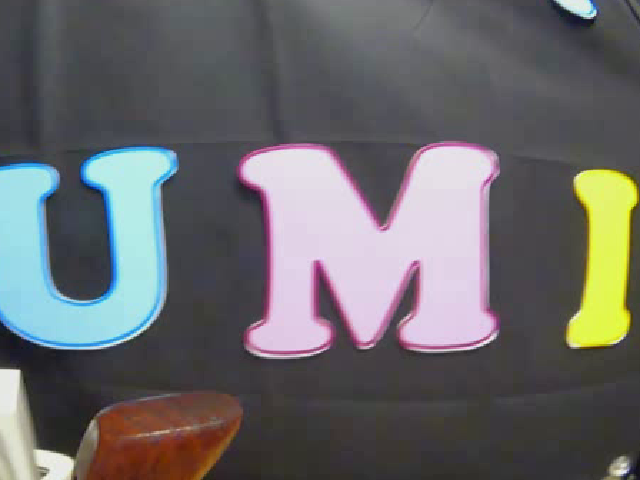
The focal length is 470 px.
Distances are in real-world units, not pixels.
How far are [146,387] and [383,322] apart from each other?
13.60 inches

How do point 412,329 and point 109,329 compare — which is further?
point 412,329

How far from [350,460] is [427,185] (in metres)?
0.448

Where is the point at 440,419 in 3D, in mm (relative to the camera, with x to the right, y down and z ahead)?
(209, 283, 636)

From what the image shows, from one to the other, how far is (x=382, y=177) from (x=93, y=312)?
0.448 metres

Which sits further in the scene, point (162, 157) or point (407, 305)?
point (407, 305)

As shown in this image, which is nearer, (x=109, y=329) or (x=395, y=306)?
(x=109, y=329)

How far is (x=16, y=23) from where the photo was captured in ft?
1.777

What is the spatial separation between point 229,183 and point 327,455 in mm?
454

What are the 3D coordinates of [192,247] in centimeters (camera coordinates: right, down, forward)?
(-16.7, 1.2, 58.4)

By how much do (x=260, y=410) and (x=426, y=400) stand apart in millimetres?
248

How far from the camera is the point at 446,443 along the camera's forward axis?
0.637 m

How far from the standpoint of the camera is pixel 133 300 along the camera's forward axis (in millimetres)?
564

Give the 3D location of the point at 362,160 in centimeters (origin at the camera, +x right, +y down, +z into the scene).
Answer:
(6.4, -12.0, 62.6)

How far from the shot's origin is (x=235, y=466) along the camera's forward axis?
58.8cm

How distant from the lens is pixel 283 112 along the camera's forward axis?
61.2 centimetres

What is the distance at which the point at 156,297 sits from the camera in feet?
1.874

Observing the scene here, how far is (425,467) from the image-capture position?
2.073 feet

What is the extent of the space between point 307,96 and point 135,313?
41.6 cm

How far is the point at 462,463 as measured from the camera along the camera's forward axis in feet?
2.108

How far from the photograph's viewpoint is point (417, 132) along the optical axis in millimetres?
642
